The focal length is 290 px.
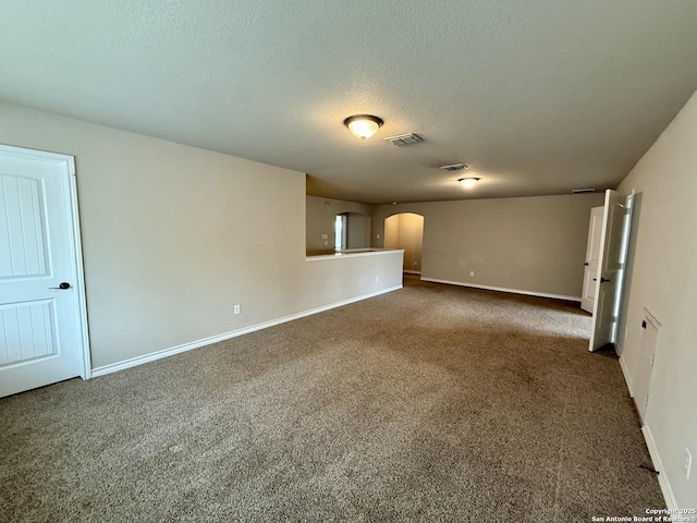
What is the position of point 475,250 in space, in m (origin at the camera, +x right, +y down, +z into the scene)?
(3.38, -0.30, 7.59)

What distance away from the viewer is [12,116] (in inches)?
89.8

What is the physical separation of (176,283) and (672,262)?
14.5 feet

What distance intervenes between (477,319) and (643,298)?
2320 mm

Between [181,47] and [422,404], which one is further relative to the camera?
[422,404]

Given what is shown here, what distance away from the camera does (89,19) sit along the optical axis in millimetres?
1329

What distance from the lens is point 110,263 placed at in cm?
282

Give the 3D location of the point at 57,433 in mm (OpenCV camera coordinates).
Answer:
(-2041, 1202, 1999)

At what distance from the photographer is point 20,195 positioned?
2381 millimetres

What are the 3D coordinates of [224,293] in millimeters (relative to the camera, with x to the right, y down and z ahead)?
(-1621, 421, 3742)

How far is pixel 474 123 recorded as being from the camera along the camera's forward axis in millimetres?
2469

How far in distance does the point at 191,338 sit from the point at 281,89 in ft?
9.73

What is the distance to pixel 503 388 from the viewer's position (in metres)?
2.67

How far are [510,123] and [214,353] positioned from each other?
382 centimetres

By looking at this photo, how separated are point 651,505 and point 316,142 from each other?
3582 mm

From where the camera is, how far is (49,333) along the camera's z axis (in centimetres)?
258

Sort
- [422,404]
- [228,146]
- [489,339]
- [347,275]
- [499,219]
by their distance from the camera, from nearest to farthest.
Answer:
[422,404], [228,146], [489,339], [347,275], [499,219]

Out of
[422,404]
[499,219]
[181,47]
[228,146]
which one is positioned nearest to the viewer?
[181,47]

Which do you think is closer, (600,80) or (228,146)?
(600,80)

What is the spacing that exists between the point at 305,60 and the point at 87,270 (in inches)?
109

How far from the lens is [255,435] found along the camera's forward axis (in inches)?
79.3

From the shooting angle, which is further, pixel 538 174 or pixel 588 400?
pixel 538 174

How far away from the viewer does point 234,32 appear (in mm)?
1391
